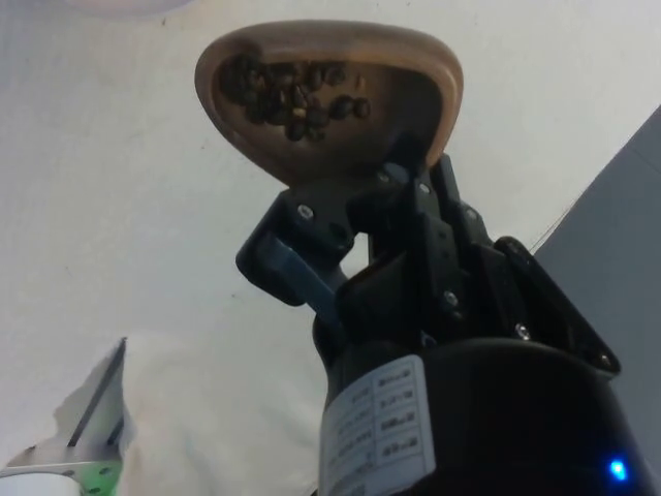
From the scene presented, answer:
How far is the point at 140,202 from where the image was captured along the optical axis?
18.91 inches

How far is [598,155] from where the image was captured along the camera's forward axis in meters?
0.677

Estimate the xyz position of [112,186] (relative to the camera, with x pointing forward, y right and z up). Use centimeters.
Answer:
(46.0, -16.0, 5.3)

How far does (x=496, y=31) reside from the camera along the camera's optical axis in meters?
0.502

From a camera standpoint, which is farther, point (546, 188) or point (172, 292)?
point (546, 188)

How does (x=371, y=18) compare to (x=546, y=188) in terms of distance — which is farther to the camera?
(x=546, y=188)

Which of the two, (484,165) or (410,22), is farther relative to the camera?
(484,165)

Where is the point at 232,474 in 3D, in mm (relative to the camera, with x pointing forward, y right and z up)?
(856, -134, -292)

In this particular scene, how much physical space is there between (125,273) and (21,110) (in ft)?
0.550

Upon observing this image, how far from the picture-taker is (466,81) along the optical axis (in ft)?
1.729

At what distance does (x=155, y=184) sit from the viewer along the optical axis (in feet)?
1.557

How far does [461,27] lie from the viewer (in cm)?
48.5

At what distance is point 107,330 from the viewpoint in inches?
22.15

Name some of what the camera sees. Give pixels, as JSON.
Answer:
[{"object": "cup", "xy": [332, 97]}]

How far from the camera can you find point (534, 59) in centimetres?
54.0

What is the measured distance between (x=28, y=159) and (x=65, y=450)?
0.362 m

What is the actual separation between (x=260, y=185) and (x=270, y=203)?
0.073ft

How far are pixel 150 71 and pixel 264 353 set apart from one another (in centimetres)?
36.2
